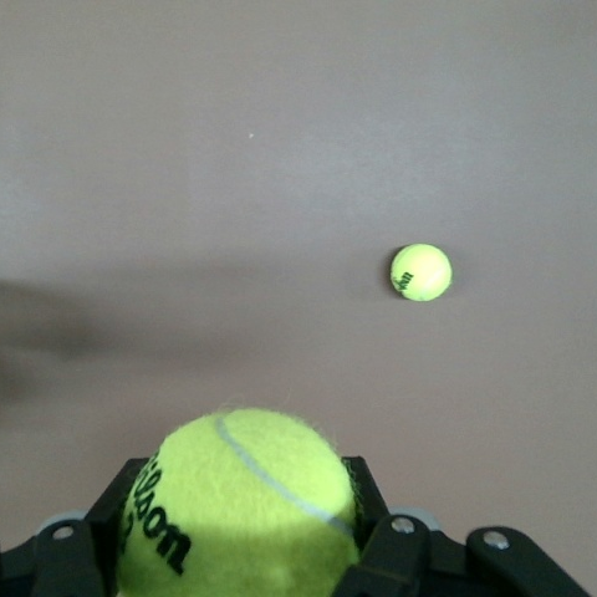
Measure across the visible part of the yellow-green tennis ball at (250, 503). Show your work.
Physical span ≈ 6.0 cm
Edges: (126, 503), (355, 503)
Span in pixels = 355 - 126 = 229 px
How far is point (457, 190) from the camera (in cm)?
58.3
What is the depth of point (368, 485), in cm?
13.3
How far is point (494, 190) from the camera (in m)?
0.583
